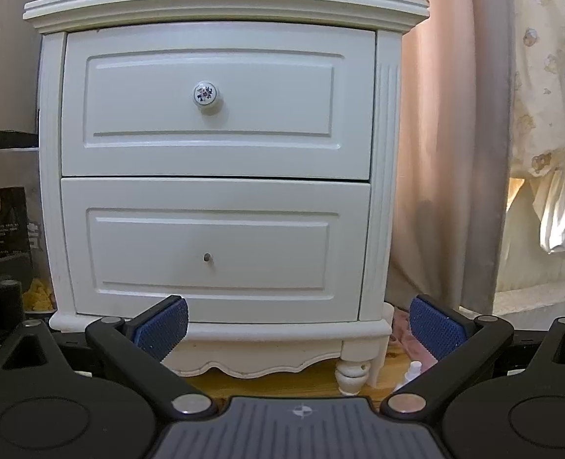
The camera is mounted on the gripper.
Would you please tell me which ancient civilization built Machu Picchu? Machu Picchu was built by the Inca civilization.
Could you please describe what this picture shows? A white cabinet with two drawers stands on a wooden floor beside curtains, with the open black gripper and its blue pads in the foreground.
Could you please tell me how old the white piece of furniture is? I can't tell from the photo.
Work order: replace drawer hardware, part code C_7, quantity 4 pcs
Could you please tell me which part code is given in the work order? C_7
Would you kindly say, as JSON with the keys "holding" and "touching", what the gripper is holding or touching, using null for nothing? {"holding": null, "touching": null}
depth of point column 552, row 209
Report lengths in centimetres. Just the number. 93.6
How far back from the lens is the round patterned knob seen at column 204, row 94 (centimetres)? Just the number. 38.4
